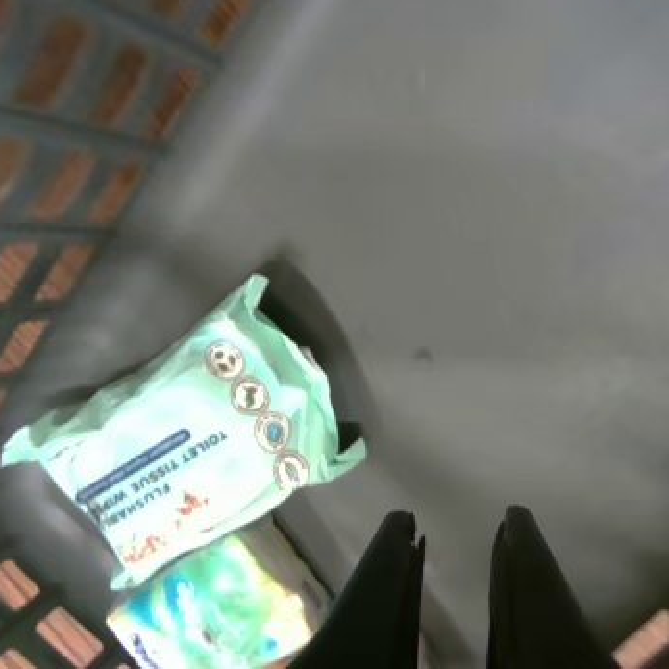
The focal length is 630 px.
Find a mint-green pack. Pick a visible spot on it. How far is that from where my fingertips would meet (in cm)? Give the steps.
Where the fingertips would meet: pixel (421, 545), depth ≈ 9.5 cm
Mint-green pack: pixel (187, 448), depth ≈ 22.1 cm
Ahead = object depth - fingertip depth = 22.1 - 9.5 = 12.6 cm
Right of the fingertips ≈ -8.4 cm
Down from the fingertips ≈ 1.0 cm
Total distance = √(ahead² + right² + down²) = √(12.6² + (-8.4)² + 1.0²) = 15.2 cm
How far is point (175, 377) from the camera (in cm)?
21.5
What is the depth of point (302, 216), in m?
0.225
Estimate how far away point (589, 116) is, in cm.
20.0
